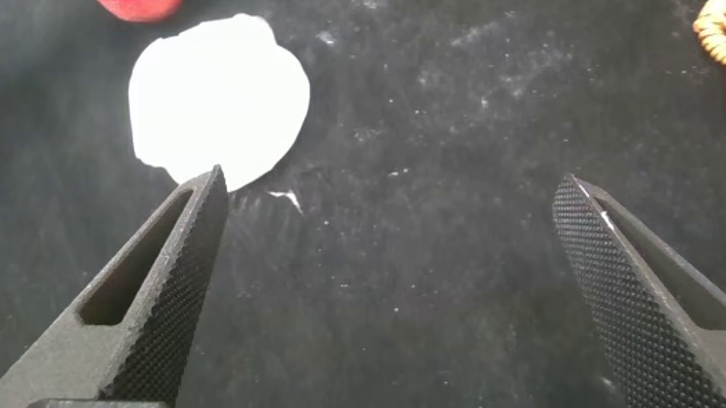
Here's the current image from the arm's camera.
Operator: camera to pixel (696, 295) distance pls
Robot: 8.4 cm
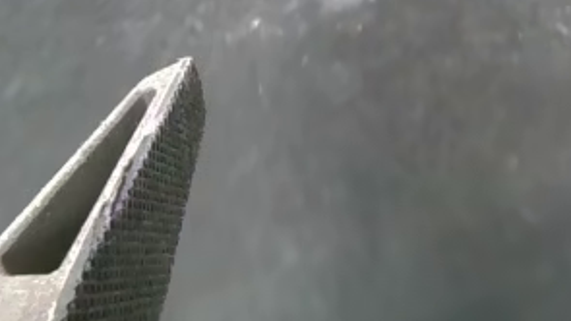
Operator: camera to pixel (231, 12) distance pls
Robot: 34.7 cm
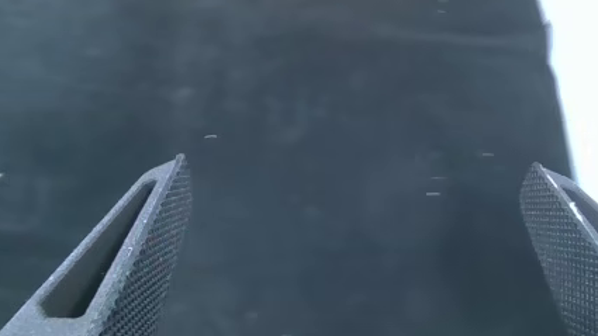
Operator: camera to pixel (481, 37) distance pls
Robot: 45.1 cm
